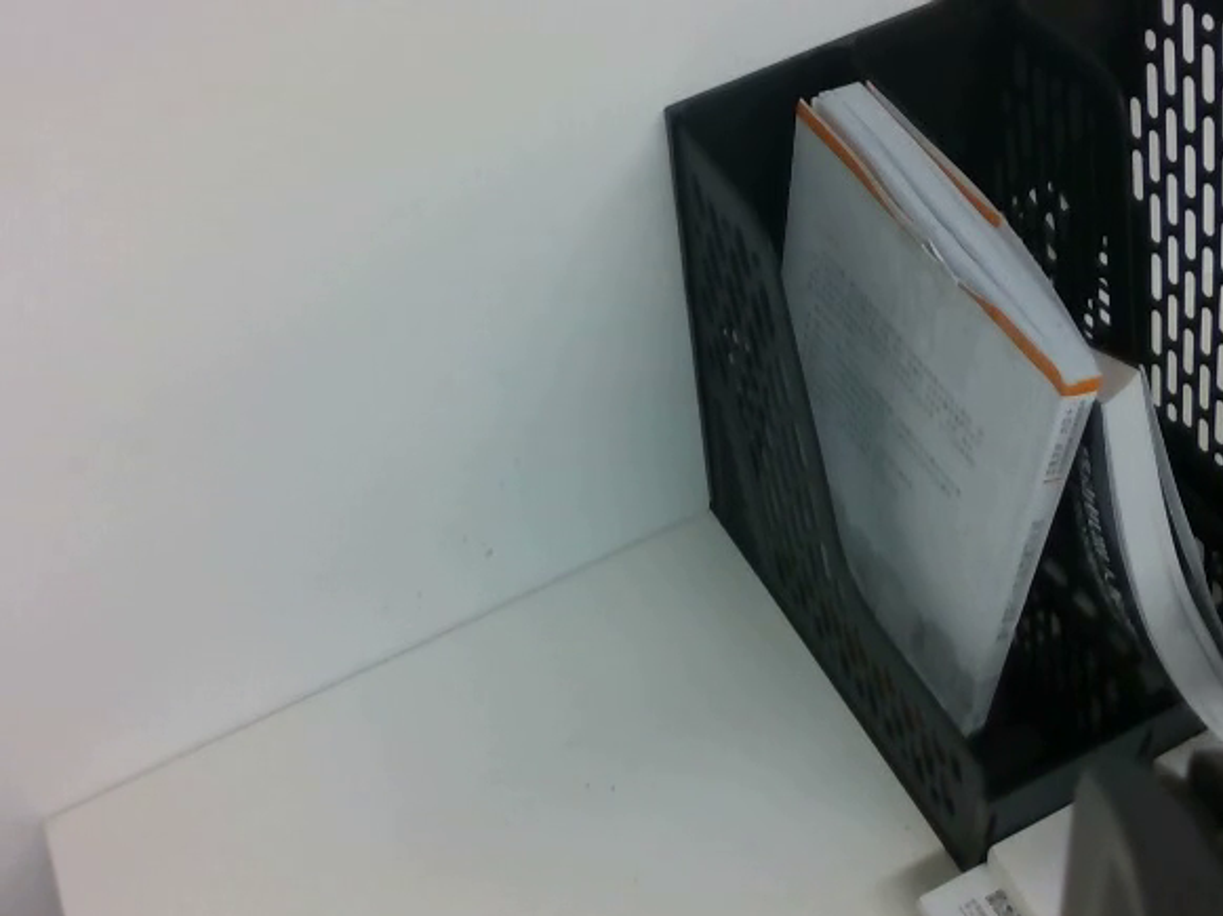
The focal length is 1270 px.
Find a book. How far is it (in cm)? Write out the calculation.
Location: (952, 373)
Endpoints: (891, 107), (1010, 639)
Apparent size = √((1010 − 891)² + (639 − 107)²) = 545 px
Actual size ≈ 22.7 cm
Depth = focal length × actual size ÷ apparent size = 1270 × 22.7 ÷ 545 = 52.9 cm
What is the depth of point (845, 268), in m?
0.545
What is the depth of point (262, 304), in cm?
51.8
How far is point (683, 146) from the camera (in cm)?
53.2
